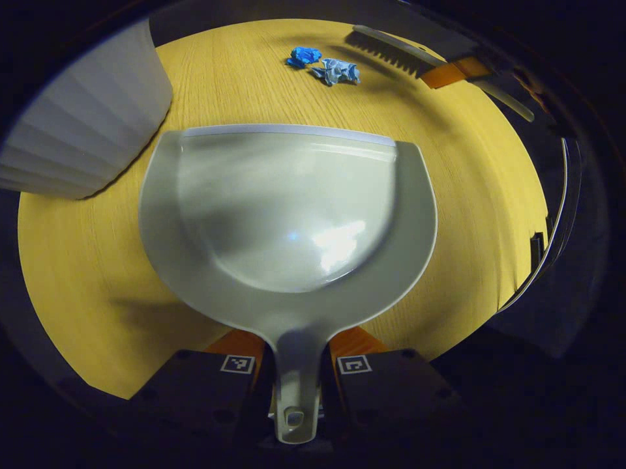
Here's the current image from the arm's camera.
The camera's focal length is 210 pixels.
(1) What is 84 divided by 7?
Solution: 84 divided by 7 is 12.
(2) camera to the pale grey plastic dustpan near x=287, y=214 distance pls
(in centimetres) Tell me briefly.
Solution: Maybe 15.5 centimeters.
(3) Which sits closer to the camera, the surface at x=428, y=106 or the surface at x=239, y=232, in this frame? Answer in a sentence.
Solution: The surface at x=239, y=232 is closest.
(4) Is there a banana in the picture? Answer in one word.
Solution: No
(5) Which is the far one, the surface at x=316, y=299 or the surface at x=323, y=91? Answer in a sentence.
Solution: That's the surface at x=323, y=91.
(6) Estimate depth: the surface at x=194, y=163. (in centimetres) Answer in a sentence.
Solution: The depth is 13.9 centimeters.
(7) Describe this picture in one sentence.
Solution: A gripper holds a pale grey dustpan over a round wooden surface, with a brush, two crumpled blue scraps and a white ridged container nearby.
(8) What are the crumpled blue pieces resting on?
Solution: The crumpled blue pieces are resting on a light wooden tabletop.
